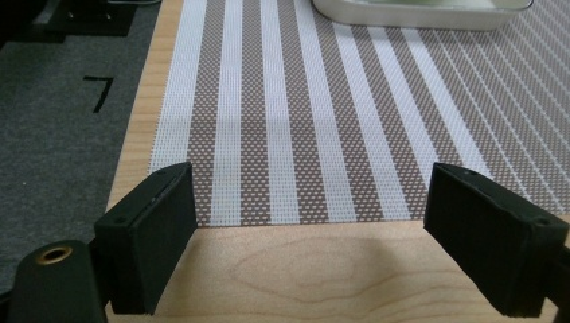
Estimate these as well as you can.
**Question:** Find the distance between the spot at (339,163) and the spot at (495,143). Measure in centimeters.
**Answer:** About 8.2 centimeters

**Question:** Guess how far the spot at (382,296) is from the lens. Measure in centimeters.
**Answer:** About 10.1 centimeters

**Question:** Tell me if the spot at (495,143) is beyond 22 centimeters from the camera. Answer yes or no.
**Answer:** No

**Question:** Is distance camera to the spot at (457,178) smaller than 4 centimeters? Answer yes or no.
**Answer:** No

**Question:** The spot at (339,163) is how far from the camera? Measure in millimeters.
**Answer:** About 128 millimeters

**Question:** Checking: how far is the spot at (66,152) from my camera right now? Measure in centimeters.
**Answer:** About 85.2 centimeters

